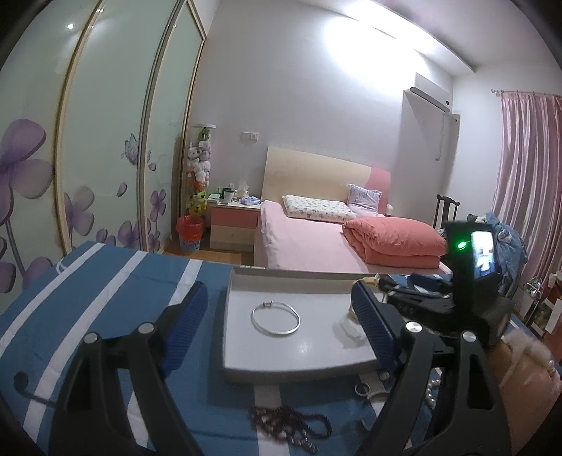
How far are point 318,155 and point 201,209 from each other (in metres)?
1.312

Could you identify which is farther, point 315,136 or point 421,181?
point 421,181

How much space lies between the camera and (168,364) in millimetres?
63

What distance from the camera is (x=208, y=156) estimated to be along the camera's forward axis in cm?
188.7

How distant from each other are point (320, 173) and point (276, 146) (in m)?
0.537

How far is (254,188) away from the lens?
87.35 inches

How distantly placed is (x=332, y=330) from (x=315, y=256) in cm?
96.1

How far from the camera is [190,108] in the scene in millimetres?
1837

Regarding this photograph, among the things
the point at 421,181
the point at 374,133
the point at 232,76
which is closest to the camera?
the point at 232,76

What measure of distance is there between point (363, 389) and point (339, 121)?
94.56 inches

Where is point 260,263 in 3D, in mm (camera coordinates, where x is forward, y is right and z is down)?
(1402, -129, 230)

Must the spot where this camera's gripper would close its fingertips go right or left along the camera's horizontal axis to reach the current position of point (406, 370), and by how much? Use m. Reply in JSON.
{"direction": "right", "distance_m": 0.038}

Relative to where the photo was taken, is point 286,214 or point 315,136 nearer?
point 286,214

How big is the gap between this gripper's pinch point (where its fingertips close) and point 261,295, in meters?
0.236

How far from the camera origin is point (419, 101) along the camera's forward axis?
81.37 inches

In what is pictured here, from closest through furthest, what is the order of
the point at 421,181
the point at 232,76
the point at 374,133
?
the point at 232,76
the point at 374,133
the point at 421,181

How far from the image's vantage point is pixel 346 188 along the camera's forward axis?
225.6cm

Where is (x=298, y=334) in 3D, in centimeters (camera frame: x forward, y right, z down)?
(27.7, 2.5, 14.9)

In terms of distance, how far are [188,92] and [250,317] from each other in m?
2.225

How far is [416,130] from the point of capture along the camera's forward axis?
2201mm

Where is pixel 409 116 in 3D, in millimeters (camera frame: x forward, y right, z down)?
(2131, 1648, -1446)

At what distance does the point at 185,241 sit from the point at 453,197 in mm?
3367

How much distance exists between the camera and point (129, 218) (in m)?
1.152

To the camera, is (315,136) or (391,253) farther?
(315,136)

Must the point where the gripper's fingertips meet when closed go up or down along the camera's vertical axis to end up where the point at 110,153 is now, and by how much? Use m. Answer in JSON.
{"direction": "up", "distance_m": 0.436}

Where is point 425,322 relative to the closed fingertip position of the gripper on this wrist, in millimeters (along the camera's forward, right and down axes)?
(17, 130, 49)

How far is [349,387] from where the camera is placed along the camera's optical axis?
0.640ft
